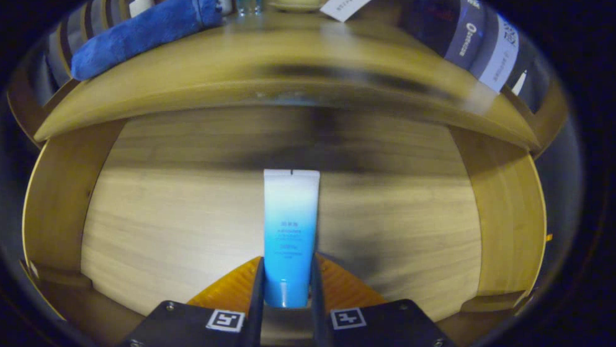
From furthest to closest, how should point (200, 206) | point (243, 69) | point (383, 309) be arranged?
1. point (200, 206)
2. point (243, 69)
3. point (383, 309)

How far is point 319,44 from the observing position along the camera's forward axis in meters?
0.108

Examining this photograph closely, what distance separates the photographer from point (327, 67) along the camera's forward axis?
0.291ft

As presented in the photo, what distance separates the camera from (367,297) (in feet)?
0.262

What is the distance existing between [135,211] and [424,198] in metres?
0.305

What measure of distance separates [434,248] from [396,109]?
0.164m

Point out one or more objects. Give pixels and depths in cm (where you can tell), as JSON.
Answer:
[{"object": "open wooden drawer", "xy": [198, 225], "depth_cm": 15.5}, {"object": "white-to-blue tube", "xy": [290, 231], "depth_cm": 13.2}, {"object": "countertop", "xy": [285, 70], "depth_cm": 8.4}, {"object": "rolled blue towel", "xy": [142, 33]}]

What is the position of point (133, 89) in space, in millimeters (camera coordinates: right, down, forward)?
(-104, -62, 78)

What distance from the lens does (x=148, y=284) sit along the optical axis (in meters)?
0.117

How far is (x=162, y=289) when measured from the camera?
0.387ft

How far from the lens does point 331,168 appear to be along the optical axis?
195mm

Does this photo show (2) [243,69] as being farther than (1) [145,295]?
No

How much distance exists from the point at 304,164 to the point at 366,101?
0.115 m

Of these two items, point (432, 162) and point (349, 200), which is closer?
point (349, 200)

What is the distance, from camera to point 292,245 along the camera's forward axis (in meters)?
0.129

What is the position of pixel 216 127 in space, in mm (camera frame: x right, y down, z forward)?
(-102, -61, 209)

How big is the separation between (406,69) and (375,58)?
2.1 cm

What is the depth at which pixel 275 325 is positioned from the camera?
119mm
